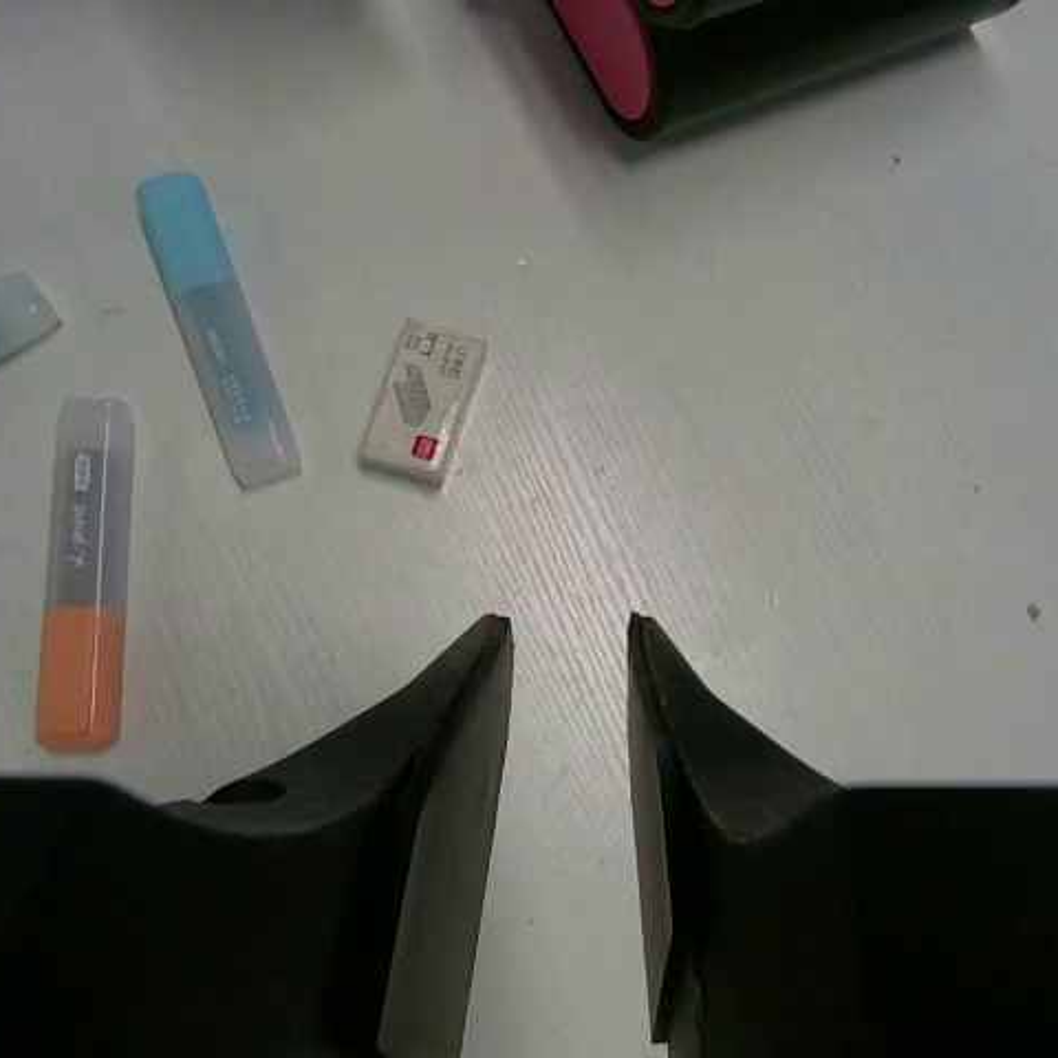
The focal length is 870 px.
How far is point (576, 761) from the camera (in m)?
0.309
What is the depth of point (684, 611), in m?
0.327
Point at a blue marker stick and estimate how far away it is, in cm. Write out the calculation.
Pixel: (175, 210)
Edges: (162, 174), (272, 481)
Size in the image = √((272 - 162)² + (481 - 174)²) = 326 px
Physical size ≈ 11.9 cm
Distance = focal length · physical size / size in the image = 870 · 11.9 / 326 = 31.8 cm
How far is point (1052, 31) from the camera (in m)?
0.417
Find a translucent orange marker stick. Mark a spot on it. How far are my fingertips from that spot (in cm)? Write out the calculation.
Where the fingertips would meet: pixel (567, 638), depth ≈ 14.9 cm
Translucent orange marker stick: pixel (87, 574), depth ≈ 28.2 cm
Forward = object depth - fingertip depth = 28.2 - 14.9 = 13.3 cm
Right of the fingertips ≈ -16.4 cm
Down from the fingertips ≈ -0.6 cm
Total distance = √(forward² + right² + down²) = √(13.3² + (-16.4)² + (-0.6)²) = 21.1 cm
